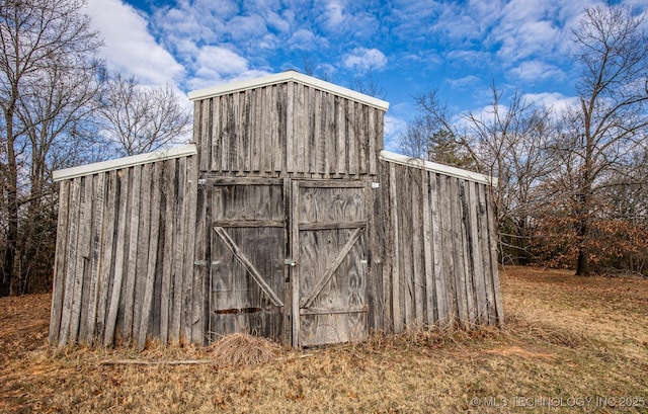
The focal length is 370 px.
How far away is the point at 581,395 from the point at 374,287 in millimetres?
2830

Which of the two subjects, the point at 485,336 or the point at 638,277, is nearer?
the point at 485,336

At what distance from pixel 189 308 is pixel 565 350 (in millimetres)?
5599

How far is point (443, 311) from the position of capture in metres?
6.13

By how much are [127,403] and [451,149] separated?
16.6 metres

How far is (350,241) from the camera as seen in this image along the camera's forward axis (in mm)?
5898

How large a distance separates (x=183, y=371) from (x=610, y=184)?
13.7 meters

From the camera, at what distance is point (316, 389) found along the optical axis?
4.14m

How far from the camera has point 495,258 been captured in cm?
652

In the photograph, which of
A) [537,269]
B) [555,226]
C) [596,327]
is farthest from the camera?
[537,269]

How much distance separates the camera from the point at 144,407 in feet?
12.1

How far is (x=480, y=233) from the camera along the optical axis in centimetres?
648

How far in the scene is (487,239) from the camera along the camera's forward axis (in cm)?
652

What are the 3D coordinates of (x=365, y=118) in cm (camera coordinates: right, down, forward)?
(68, -145, 616)

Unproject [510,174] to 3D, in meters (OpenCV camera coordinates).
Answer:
(6.36, -1.10, 12.69)

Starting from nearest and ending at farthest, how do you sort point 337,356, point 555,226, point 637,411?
point 637,411 < point 337,356 < point 555,226

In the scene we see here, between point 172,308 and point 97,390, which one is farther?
point 172,308

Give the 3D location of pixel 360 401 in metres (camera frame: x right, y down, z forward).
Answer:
(0.38, 2.00, 3.84)

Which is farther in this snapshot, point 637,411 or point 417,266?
point 417,266

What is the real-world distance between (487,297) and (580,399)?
98.3 inches

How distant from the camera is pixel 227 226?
5.59m

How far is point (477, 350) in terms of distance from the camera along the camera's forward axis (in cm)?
548

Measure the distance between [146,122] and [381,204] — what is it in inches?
615
